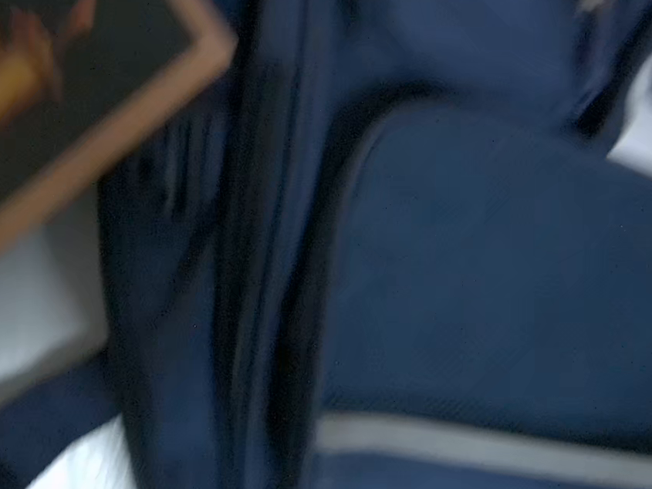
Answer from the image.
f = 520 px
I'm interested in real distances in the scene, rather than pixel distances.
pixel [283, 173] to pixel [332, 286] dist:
36 millimeters.
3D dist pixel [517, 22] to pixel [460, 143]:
49 millimeters.
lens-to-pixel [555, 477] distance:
203 millimeters.
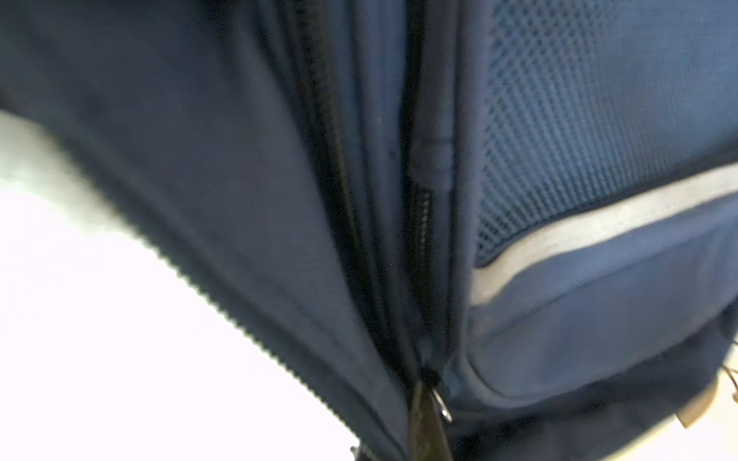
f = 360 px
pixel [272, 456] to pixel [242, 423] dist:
33 millimeters.
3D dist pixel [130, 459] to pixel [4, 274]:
81 millimeters.
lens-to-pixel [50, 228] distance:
99 millimeters.
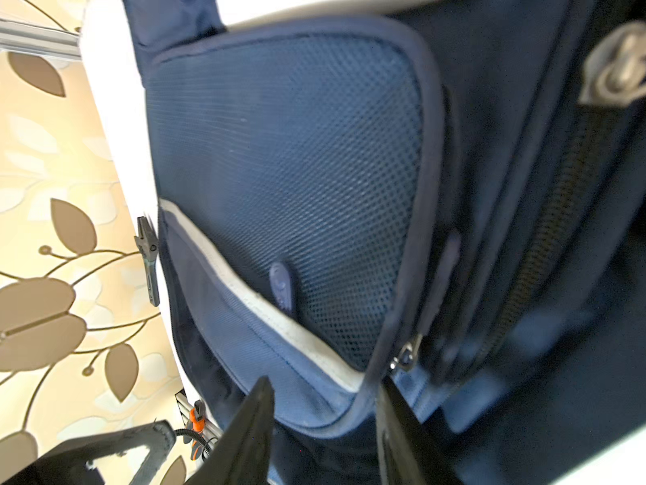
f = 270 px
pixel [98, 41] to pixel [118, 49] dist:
91 millimeters.
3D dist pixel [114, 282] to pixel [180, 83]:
593 millimeters.
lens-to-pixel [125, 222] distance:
601 millimeters.
